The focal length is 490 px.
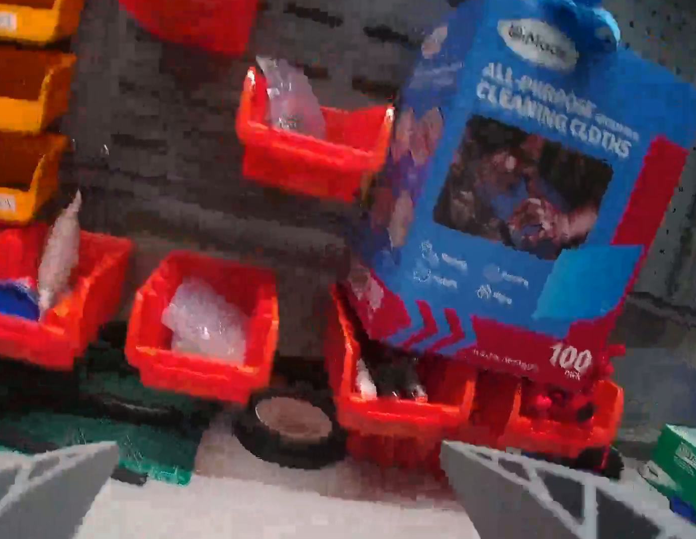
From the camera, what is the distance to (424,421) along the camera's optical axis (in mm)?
382

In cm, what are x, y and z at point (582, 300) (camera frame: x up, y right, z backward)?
(-2.1, 17.0, -36.0)

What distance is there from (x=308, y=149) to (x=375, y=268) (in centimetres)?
10.7

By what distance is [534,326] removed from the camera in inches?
14.16

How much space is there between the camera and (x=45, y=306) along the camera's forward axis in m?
0.371

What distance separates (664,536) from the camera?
6.5 cm

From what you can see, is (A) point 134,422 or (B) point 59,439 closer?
(B) point 59,439

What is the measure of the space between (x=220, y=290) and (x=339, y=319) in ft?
0.415

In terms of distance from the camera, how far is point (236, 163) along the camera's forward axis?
0.486 meters

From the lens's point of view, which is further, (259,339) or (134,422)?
(134,422)

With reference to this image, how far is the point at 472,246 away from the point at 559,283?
71 millimetres

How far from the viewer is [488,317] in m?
0.353

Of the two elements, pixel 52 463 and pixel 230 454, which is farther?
pixel 230 454

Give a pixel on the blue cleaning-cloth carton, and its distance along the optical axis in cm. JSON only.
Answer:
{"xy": [533, 179], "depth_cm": 33.2}

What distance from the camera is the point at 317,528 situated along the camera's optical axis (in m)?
0.386

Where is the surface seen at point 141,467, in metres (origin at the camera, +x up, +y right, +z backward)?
(-0.174, -0.179, -0.393)

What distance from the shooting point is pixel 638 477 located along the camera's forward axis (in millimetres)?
627

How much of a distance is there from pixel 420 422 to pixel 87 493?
32.3 centimetres
